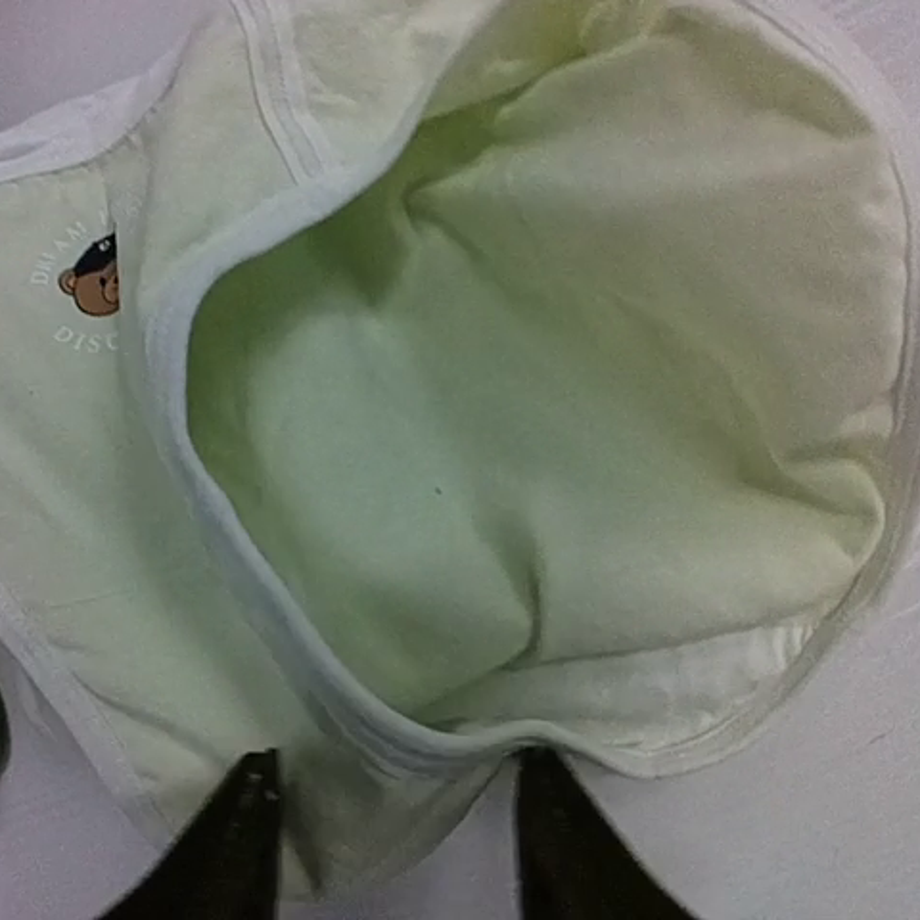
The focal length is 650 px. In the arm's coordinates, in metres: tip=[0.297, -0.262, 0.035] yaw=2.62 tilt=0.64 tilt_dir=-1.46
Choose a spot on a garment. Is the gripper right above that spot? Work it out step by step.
Garment: at (505, 344)
Going straight down, the gripper lands at: (420, 764)
Offset right in the picture ≈ 0.012 m
Offset up in the picture ≈ 0.071 m
Picture right, in the arm's axes = (cos(yaw), sin(yaw)) = (cos(2.62), sin(2.62)) = (-0.867, 0.498)
Picture up, in the arm's axes = (-sin(yaw), cos(yaw)) = (-0.498, -0.867)
Move = offset right × picture right + offset up × picture up = 0.012 × (-0.867, 0.498) + 0.071 × (-0.498, -0.867) = (-0.046, -0.056) m
New position = tip + move = (0.297, -0.262) + (-0.046, -0.056) = (0.251, -0.318) m
Length of the move = √((-0.046)² + (-0.056)²) = 0.072 m
Lined up (within 0.02 m)? 0.072 ≥ 0.02, so no
